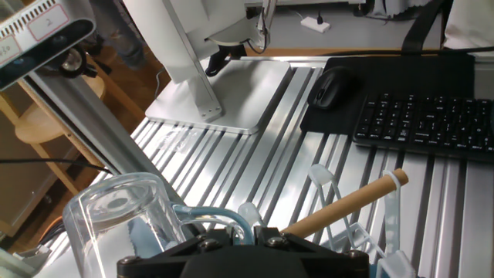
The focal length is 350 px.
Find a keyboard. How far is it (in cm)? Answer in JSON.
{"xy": [440, 126], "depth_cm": 50.7}
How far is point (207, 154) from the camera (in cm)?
64.2
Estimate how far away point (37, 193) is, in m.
1.85
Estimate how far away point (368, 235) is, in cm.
44.1
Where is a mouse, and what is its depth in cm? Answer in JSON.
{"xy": [332, 85], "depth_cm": 61.5}
